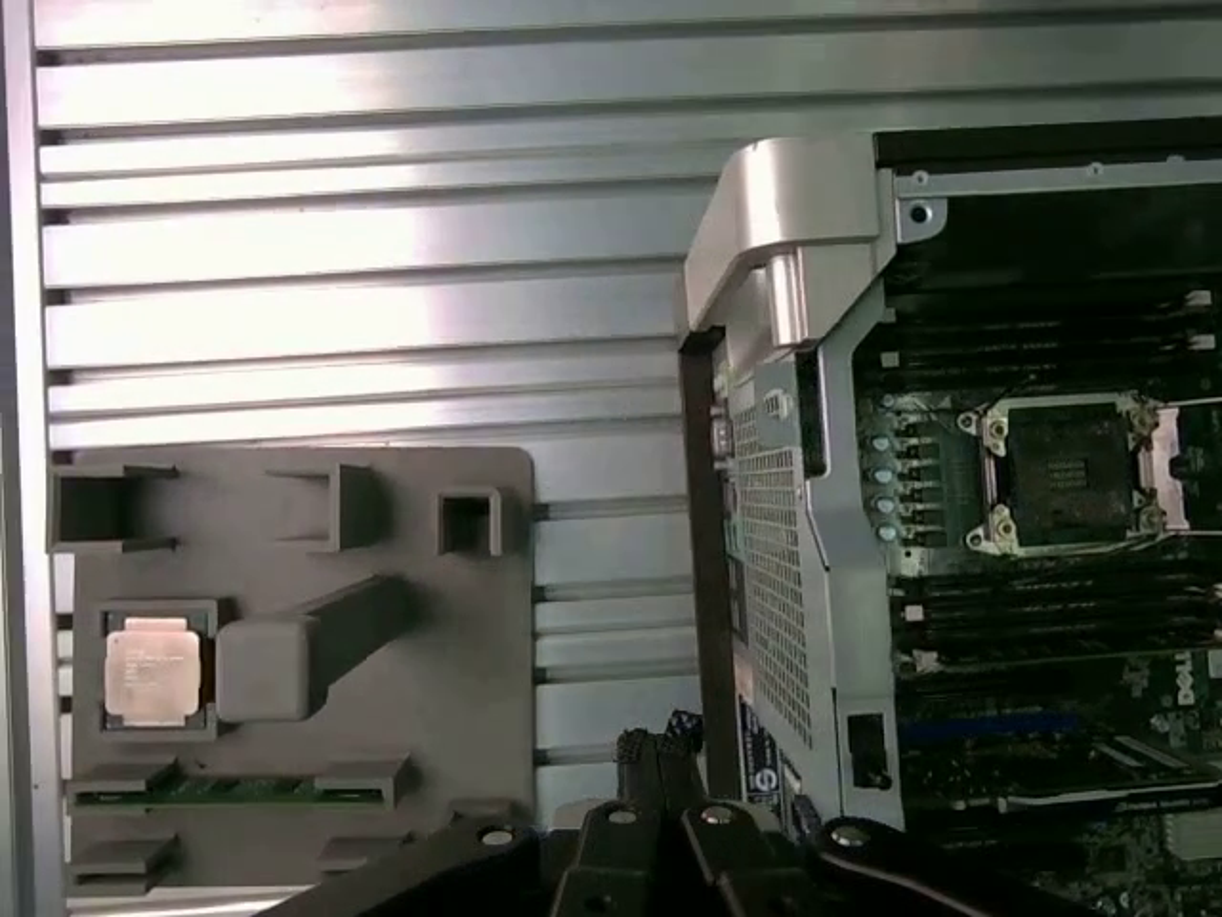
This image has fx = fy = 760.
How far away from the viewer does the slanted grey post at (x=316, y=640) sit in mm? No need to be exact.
232 millimetres
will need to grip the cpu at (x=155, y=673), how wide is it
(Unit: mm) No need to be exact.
44 millimetres
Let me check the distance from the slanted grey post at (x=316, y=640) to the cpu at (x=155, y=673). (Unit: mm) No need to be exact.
167 millimetres
